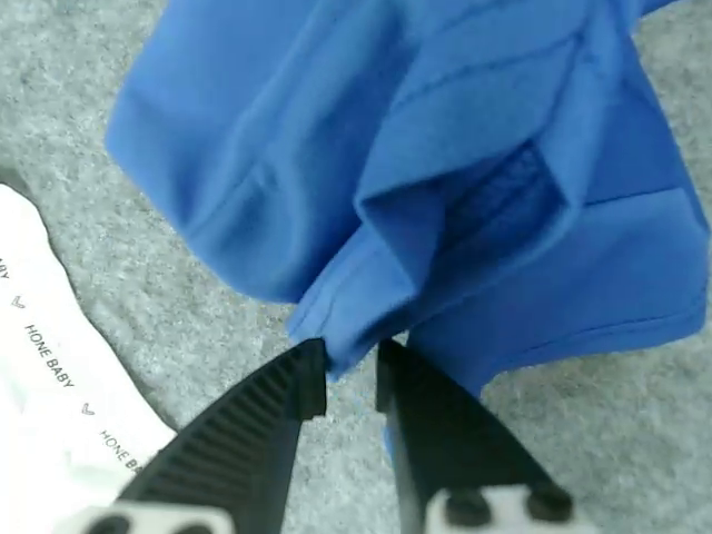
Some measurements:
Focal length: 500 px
**Question:** Can you tell how far the surface at (91, 235) is from the camera? Answer in a sentence.
**Answer:** The estimated depth of the surface at (91, 235) from the camera is 0.188 m.

**Question:** Can you tell how far the surface at (213, 427) is from the camera? Answer in a sentence.
**Answer:** The estimated depth of the surface at (213, 427) from the camera is 0.097 m.

**Question:** Can you tell how far the surface at (68, 357) is from the camera? Answer in a sentence.
**Answer:** The estimated depth of the surface at (68, 357) from the camera is 0.191 m.

**Question:** Can you tell how far the surface at (81, 284) is from the camera? Answer in a sentence.
**Answer:** The estimated depth of the surface at (81, 284) from the camera is 0.192 m.

**Question:** Can you tell how far the surface at (36, 53) is from the camera? Answer in a sentence.
**Answer:** The estimated depth of the surface at (36, 53) from the camera is 0.180 m.

**Question:** Can you tell how far the surface at (177, 375) is from the camera? Answer in a sentence.
**Answer:** The estimated depth of the surface at (177, 375) from the camera is 0.193 m.

**Question:** How far is the surface at (213, 427) from the surface at (651, 70)? Answer in a sentence.
**Answer:** A straight line from the surface at (213, 427) to the surface at (651, 70) would be 0.163 m long.

**Question:** Taking depth into account, what's the distance between the surface at (81, 284) and the surface at (177, 375)? Answer in a sentence.
**Answer:** The surface at (177, 375) lies at a distance from the surface at (81, 284) of about 0.050 m.

